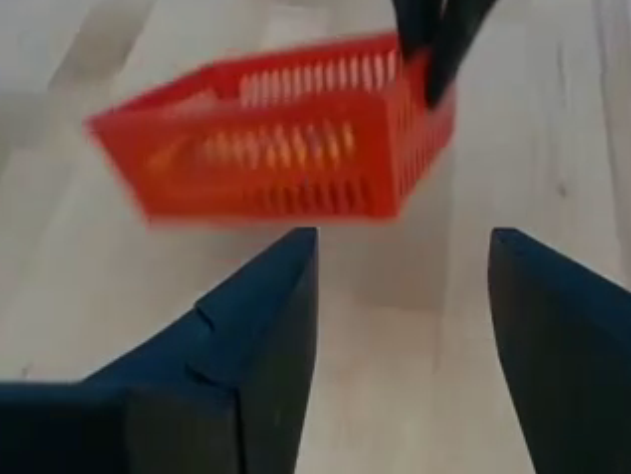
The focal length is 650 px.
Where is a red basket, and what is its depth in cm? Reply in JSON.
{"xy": [293, 132], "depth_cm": 24.5}
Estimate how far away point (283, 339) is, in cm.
7.3
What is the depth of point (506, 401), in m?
0.310
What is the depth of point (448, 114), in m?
0.303
